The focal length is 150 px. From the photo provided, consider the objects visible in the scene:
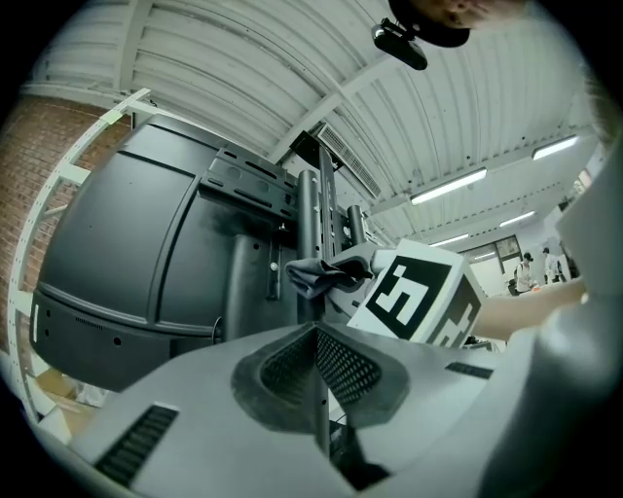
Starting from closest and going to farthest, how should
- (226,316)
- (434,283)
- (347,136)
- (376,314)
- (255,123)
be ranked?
(434,283) < (376,314) < (226,316) < (255,123) < (347,136)

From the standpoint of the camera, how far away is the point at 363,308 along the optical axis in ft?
0.368

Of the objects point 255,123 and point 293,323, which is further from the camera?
point 255,123

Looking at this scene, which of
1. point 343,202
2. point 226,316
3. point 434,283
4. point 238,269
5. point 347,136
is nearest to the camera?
point 434,283

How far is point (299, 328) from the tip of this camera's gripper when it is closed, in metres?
0.020

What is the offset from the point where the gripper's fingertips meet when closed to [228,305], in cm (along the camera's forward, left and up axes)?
(12.0, 15.5, -4.4)

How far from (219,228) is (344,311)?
29.3 centimetres

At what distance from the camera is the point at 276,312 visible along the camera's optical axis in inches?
10.93

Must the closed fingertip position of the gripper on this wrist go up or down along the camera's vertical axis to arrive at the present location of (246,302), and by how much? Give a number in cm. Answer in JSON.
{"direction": "down", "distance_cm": 4.0}

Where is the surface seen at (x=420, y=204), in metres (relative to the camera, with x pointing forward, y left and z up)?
(2.435, -2.128, 0.907)

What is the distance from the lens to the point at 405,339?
0.210 feet

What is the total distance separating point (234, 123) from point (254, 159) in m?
1.467

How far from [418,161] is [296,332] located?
248.9 centimetres

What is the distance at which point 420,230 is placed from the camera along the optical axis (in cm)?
329.4

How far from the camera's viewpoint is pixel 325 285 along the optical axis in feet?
0.622

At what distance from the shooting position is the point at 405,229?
10.765 feet

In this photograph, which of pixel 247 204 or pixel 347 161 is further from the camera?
pixel 347 161

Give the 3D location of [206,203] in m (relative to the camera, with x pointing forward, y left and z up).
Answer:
(0.280, 0.234, 0.106)

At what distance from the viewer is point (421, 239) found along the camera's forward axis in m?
3.552

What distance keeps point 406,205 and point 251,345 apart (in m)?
3.195

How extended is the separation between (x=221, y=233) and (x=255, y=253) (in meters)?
0.087

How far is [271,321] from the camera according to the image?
262 millimetres

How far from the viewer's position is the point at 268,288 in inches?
11.13

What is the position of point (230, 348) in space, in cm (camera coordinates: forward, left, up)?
(6.9, 4.7, -5.6)

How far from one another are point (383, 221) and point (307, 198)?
313.6 centimetres

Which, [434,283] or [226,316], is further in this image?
[226,316]

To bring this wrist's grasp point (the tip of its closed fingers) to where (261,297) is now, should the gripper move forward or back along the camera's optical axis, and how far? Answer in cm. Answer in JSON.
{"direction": "forward", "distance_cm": 15.9}
